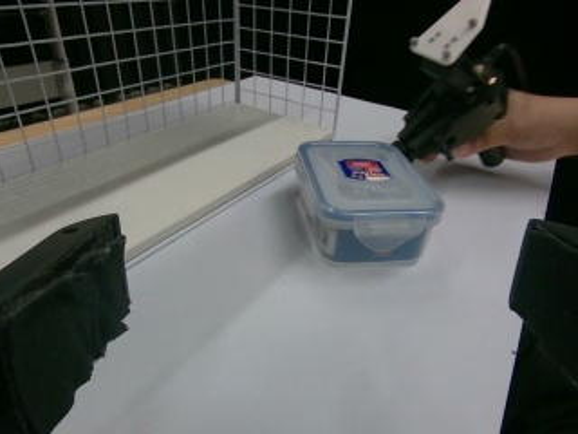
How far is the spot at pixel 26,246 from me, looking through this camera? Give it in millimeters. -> 263
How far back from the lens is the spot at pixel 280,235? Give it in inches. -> 12.6
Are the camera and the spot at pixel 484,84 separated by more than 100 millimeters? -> yep
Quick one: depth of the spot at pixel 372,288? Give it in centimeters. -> 27.5
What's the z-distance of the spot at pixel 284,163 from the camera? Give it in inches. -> 16.0
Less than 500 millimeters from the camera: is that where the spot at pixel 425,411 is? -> yep
